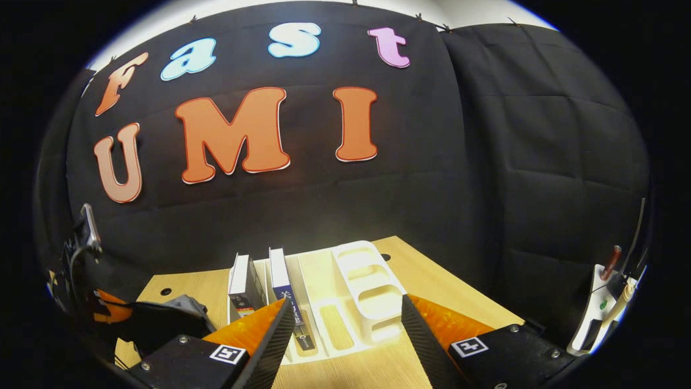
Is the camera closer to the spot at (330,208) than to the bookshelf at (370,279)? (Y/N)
N.
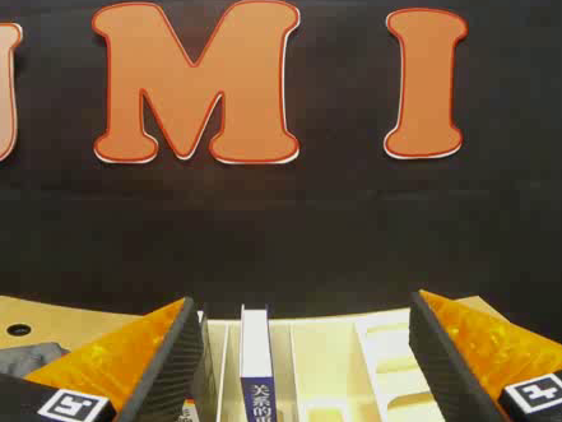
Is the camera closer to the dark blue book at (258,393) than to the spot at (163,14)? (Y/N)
Y.
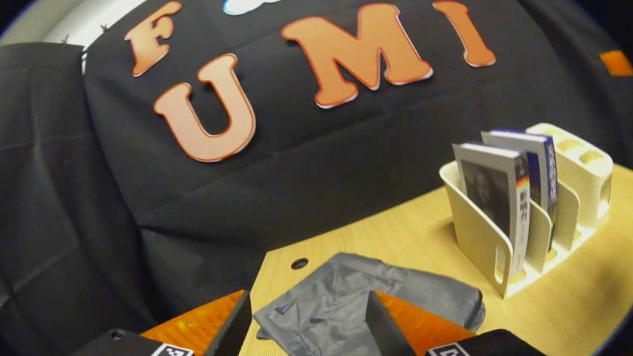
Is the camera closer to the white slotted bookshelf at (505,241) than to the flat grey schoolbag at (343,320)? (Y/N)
Y.
